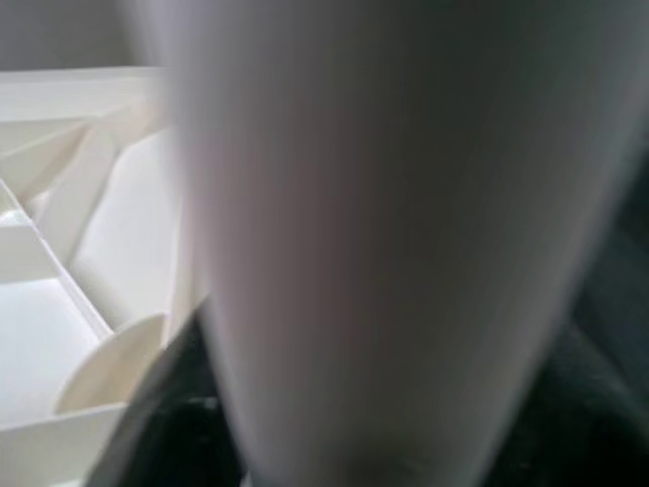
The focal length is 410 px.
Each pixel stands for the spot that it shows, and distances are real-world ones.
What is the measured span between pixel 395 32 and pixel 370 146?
0.012 metres

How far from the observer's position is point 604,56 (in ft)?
0.171

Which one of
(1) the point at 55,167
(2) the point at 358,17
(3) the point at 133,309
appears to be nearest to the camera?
(2) the point at 358,17

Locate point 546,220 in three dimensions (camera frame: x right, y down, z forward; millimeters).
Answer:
(38, -3, 68)

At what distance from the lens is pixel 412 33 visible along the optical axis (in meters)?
0.042

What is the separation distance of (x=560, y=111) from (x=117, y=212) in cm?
26.2

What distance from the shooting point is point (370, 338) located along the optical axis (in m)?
0.057

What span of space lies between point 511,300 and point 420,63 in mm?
40

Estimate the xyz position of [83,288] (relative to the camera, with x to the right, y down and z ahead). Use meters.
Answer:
(-0.112, 0.022, 0.185)

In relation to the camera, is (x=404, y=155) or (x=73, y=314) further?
(x=73, y=314)

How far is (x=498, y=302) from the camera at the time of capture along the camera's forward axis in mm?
61

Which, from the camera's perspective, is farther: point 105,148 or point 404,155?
point 105,148

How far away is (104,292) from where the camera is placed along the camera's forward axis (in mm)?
184

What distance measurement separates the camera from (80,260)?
20.6 centimetres

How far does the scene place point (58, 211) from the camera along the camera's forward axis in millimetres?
248

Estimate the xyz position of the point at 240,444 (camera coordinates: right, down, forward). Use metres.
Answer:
(-0.014, 0.034, 0.066)

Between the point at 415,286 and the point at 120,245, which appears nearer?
the point at 415,286

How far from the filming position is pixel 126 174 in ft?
1.011

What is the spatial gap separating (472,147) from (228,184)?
0.032 meters

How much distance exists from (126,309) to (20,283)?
0.072m

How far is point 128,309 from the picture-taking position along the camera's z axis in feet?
0.569

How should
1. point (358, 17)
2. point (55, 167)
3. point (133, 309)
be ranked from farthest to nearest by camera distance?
point (55, 167)
point (133, 309)
point (358, 17)

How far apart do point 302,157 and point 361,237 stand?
0.49 inches
